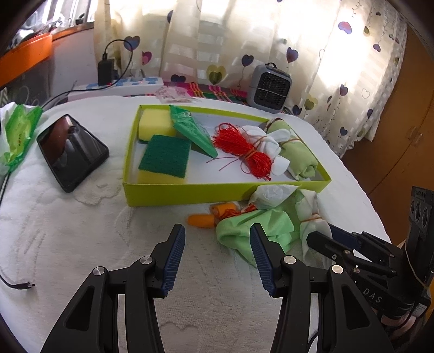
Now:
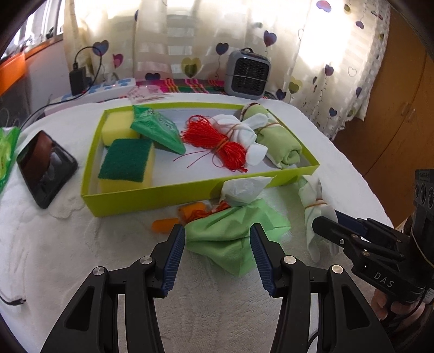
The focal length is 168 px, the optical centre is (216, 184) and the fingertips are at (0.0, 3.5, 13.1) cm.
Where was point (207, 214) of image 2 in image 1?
[238, 213]
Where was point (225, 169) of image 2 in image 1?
[251, 176]
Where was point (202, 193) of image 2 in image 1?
[235, 194]
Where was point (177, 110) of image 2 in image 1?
[209, 116]
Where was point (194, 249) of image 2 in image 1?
[227, 243]
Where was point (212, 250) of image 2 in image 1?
[242, 245]
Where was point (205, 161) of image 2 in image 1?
[234, 167]
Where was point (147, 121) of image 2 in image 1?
[187, 122]
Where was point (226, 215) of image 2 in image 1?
[255, 216]
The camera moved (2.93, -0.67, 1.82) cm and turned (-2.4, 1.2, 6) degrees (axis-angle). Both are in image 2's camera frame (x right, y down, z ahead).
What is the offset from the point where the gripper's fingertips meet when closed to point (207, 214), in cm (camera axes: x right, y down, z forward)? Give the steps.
Same point in image 1: (238, 213)
Lens distortion: small
With the camera's turn undone = (238, 213) rotated by (2.4, -1.2, -6) degrees = (237, 203)
Disparity in x = 237 − 207 = 30 px
Pixels from centre = 237 − 216 = 21 px
Depth = (focal length × move right − pixels from centre × move ahead) ÷ disparity = (168 × 2.93 − 21 × 1.82) ÷ 30 = (492.24 − 38.22) ÷ 30 = 454.02 ÷ 30 = 15.1 cm
Right of the camera = (x − centre x) × depth ÷ focal length = (207 − 216) × 15.1 ÷ 168 = -0.8 cm
Down from the camera = (y − centre y) × depth ÷ focal length = (214 − 184) × 15.1 ÷ 168 = 2.7 cm
From the fingertips = (right, down, depth) − fingertips = (-0.8, 2.7, 15.1) − (0.0, 3.5, 13.1) = (-0.8, -0.8, 2.0) cm
Between the fingers? no
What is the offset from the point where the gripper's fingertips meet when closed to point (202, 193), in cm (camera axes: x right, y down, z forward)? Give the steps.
Same point in image 1: (235, 194)
Lens distortion: small
With the camera's turn undone = (235, 194) rotated by (2.4, -1.2, -6) degrees = (232, 185)
Disparity in x = 232 − 202 = 30 px
Pixels from centre = 232 − 216 = 16 px
Depth = (focal length × move right − pixels from centre × move ahead) ÷ disparity = (168 × 2.93 − 16 × 1.82) ÷ 30 = (492.24 − 29.12) ÷ 30 = 463.12 ÷ 30 = 15.4 cm
Right of the camera = (x − centre x) × depth ÷ focal length = (202 − 216) × 15.4 ÷ 168 = -1.3 cm
Down from the camera = (y − centre y) × depth ÷ focal length = (193 − 184) × 15.4 ÷ 168 = 0.8 cm
From the fingertips = (right, down, depth) − fingertips = (-1.3, 0.8, 15.4) − (0.0, 3.5, 13.1) = (-1.3, -2.7, 2.3) cm
Between the fingers? no
